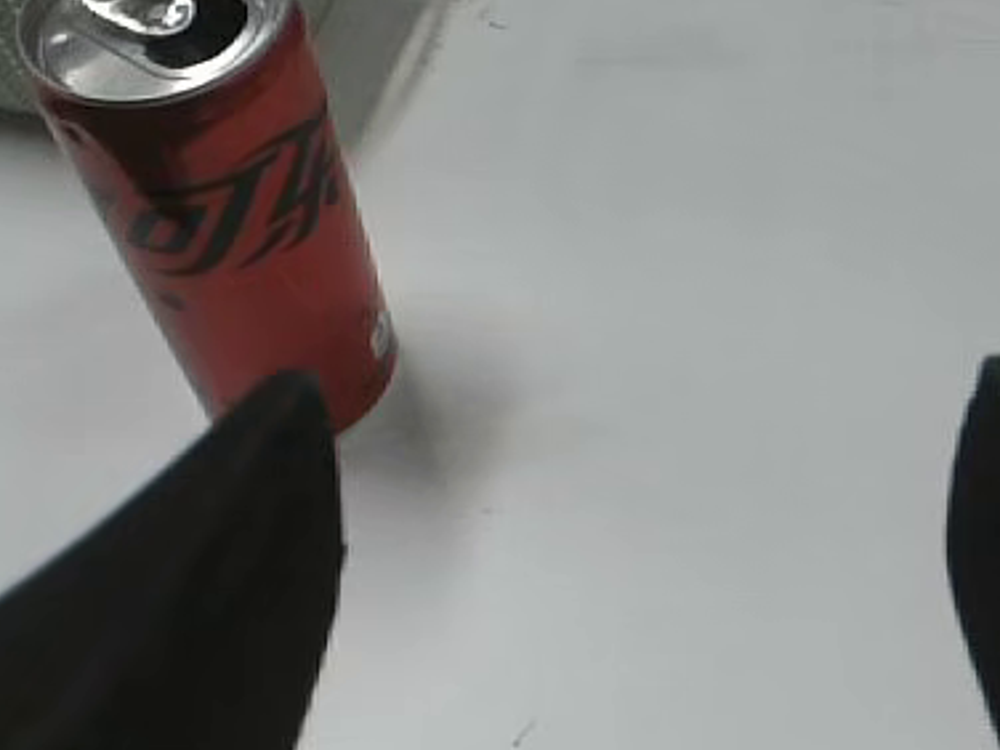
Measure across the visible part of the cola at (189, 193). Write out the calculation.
True size ≈ 5.3 cm
Opposite edges: (101, 219), (339, 151)
Size in pixels = sqrt((339 - 101)^2 + (219 - 151)^2) = 248 px
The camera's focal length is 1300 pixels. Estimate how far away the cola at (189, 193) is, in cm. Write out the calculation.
Depth = focal length * true size / size in pixels = 1300 * 5.3 / 248 = 27.8 cm
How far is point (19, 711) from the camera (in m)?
0.07
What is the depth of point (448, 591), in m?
0.35
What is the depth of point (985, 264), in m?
0.41
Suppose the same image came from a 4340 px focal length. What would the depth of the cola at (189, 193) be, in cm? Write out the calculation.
Depth = focal length * true size / size in pixels = 4340 * 5.3 / 248 = 92.8 cm
